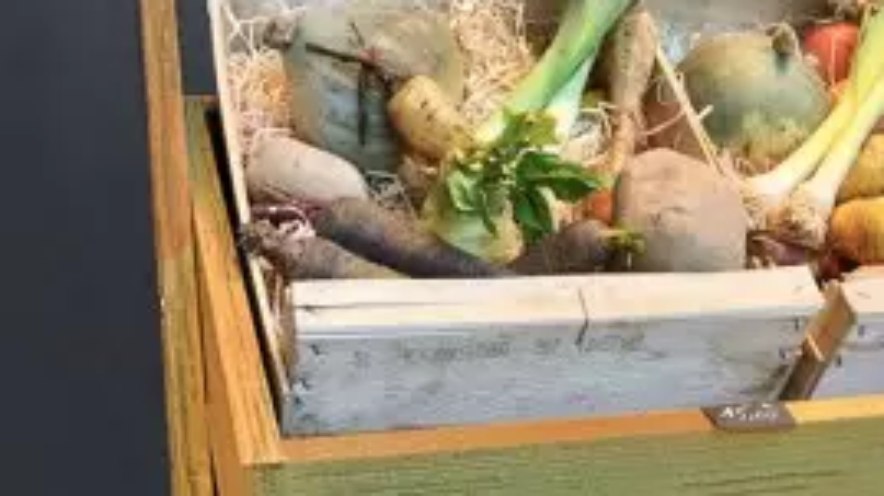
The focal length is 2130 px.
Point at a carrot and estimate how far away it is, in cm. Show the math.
Pixel: (395, 241)
Opposite edges: (310, 208), (494, 277)
Size in pixels = √((494 - 310)² + (277 - 208)²) = 197 px
Actual size ≈ 14.9 cm
Depth = focal length · actual size / size in pixels = 2130 · 14.9 / 197 = 161.1 cm
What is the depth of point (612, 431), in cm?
152.6
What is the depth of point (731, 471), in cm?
156.2
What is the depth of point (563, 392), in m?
1.538
